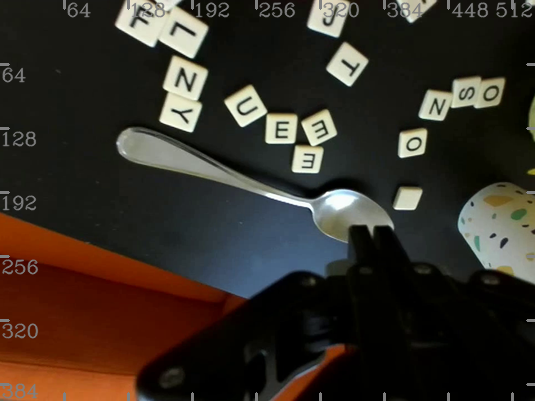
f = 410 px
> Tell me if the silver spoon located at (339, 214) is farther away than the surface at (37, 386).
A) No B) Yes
A
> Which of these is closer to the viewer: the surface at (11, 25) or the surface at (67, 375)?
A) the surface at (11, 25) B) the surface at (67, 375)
A
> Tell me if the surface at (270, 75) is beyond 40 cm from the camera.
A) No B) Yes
A
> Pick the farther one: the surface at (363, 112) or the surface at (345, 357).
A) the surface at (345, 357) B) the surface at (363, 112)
B
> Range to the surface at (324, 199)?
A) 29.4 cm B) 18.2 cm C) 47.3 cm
A
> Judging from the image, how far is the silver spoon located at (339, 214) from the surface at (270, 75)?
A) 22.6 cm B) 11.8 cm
B
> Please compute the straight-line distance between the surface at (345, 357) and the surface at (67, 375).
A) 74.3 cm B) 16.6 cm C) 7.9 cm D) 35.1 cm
A
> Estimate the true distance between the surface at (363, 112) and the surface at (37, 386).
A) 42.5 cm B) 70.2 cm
B
